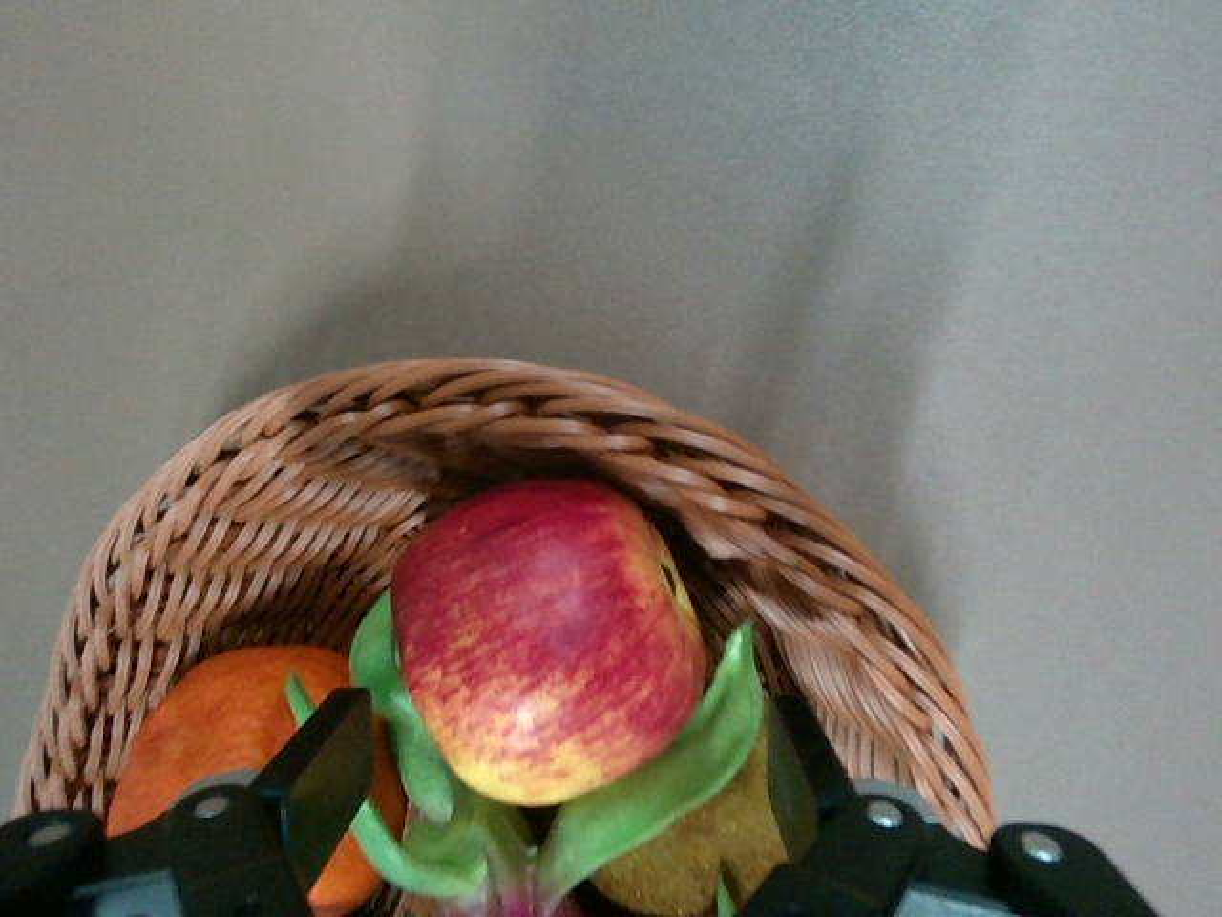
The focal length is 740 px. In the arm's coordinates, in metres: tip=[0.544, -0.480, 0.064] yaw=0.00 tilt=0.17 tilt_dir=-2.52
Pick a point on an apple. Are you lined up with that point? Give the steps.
Apple: pixel (547, 665)
Going straight down, the gripper lands at: (570, 747)
Gap right in the picture ≈ -0.001 m
Gap up in the picture ≈ 0.026 m
Picture right, in the arm's axes = (cos(yaw), sin(yaw)) = (cos(0.00), sin(0.00)) = (1.000, 0.000)
Picture up, in the arm's axes = (-sin(yaw), cos(yaw)) = (0.000, 1.000)
Move = gap right × picture right + gap up × picture up = -0.001 × (1.000, 0.000) + 0.026 × (0.000, 1.000) = (-0.001, 0.026) m
Goal = tip + move = (0.544, -0.480) + (-0.001, 0.026) = (0.543, -0.454) m
Distance to move = √((-0.001)² + 0.026²) = 0.026 m
Lined up (within 0.02 m)? 0.026 ≥ 0.02, so no
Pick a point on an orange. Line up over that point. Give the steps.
Orange: pixel (220, 734)
Going straight down, the gripper lands at: (570, 747)
Gap right in the picture ≈ -0.089 m
Gap up in the picture ≈ -0.004 m
Picture right, in the arm's axes = (cos(yaw), sin(yaw)) = (cos(0.00), sin(0.00)) = (1.000, 0.000)
Picture up, in the arm's axes = (-sin(yaw), cos(yaw)) = (0.000, 1.000)
Move = gap right × picture right + gap up × picture up = -0.089 × (1.000, 0.000) + (-0.004) × (0.000, 1.000) = (-0.089, -0.004) m
Goal = tip + move = (0.544, -0.480) + (-0.089, -0.004) = (0.455, -0.484) m
Distance to move = √((-0.089)² + (-0.004)²) = 0.089 m
Lined up before moving (within 0.02 m)? 0.089 ≥ 0.02, so no
